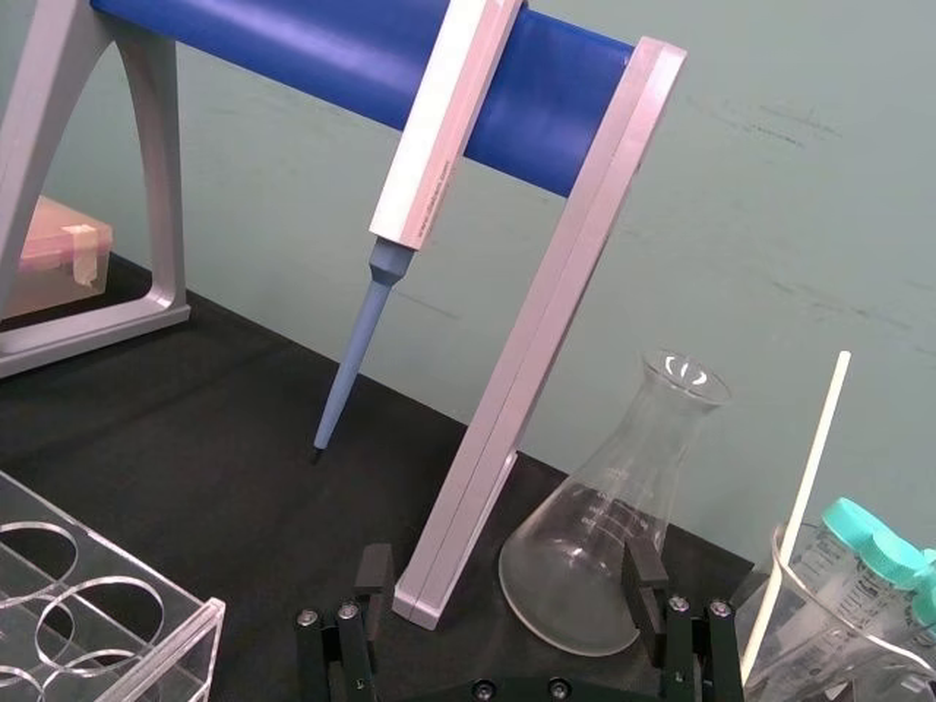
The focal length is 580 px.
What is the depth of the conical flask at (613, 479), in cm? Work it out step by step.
Actual span ≈ 15.5 cm
Opposite edges: (550, 642), (663, 351)
Apparent span = √((663 - 550)² + (642 - 351)²) = 312 px
Depth = focal length · actual span / apparent span = 580 · 15.5 / 312 = 28.8 cm
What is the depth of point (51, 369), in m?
0.348
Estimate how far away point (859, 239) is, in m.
0.534
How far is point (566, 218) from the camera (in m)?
0.241
